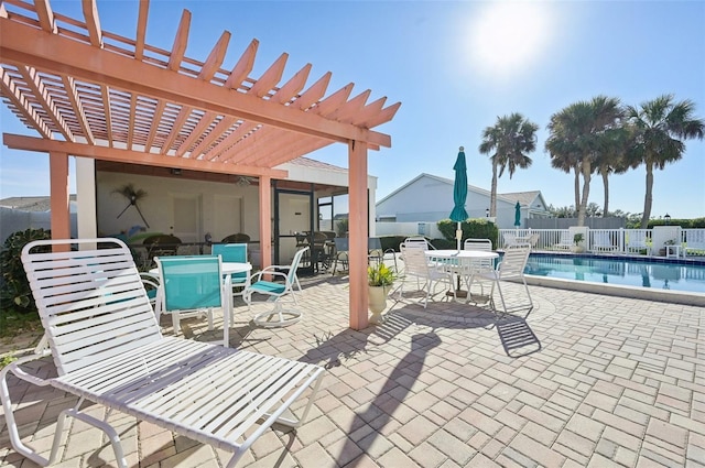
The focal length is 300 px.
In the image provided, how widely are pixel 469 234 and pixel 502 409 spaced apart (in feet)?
43.3

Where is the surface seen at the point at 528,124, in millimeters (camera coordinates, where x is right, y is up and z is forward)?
(11346, 7043, 19328)

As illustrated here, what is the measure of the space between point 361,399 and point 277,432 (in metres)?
0.66

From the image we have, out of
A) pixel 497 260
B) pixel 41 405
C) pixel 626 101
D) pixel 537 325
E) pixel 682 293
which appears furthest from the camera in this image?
pixel 626 101

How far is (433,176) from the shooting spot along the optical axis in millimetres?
24359

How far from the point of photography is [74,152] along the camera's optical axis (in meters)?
4.58

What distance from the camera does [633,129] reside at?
55.7 feet

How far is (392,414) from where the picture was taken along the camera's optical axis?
2.10 m

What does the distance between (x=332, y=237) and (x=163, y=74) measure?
787 centimetres

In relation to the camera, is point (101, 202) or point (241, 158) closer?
point (241, 158)

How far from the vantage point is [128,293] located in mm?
2465

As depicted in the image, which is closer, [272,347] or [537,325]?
[272,347]

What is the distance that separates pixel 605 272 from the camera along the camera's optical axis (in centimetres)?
916

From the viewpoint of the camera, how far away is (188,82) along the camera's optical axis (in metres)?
2.60

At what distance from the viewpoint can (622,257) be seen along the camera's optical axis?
11.9 m

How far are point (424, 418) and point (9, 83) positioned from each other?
4.46 metres

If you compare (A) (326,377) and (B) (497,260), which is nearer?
(A) (326,377)

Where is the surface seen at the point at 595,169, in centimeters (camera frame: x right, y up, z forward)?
(1479, 396, 1822)

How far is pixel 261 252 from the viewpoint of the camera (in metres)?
6.72

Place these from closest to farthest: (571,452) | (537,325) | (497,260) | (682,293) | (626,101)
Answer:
(571,452) < (537,325) < (682,293) < (497,260) < (626,101)

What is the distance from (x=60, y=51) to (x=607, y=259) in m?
16.1

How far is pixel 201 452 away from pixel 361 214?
9.23 ft

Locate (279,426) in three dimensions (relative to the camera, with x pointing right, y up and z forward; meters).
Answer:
(-0.48, -1.26, 1.96)
